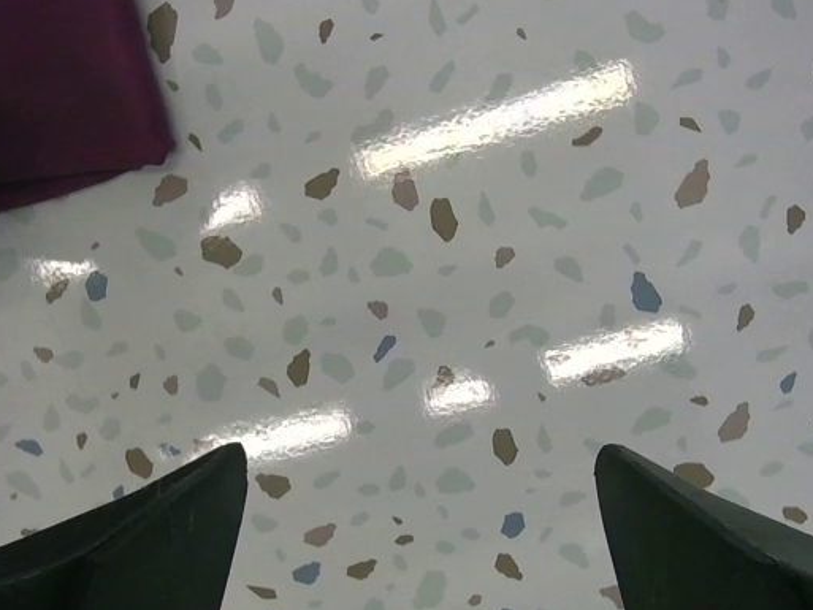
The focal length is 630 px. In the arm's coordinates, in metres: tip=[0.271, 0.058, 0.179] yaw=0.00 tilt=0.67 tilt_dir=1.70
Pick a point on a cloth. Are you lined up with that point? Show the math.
Cloth: pixel (35, 89)
Spot straight below the gripper: (458, 348)
Error right in the image ≈ -0.198 m
Error up in the image ≈ 0.123 m
Image right, in the arm's axes = (cos(yaw), sin(yaw)) = (cos(0.00), sin(0.00)) = (1.000, 0.000)
Image up, in the arm's axes = (-sin(yaw), cos(yaw)) = (0.000, 1.000)
Move = error right * image right + error up * image up = -0.198 * (1.000, 0.000) + 0.123 * (0.000, 1.000) = (-0.198, 0.123) m
Target = tip + move = (0.271, 0.058) + (-0.198, 0.123) = (0.073, 0.181) m
Length of the move = sqrt((-0.198)^2 + 0.123^2) = 0.233 m
Lined up (within 0.02 m)? 0.233 >= 0.02, so no
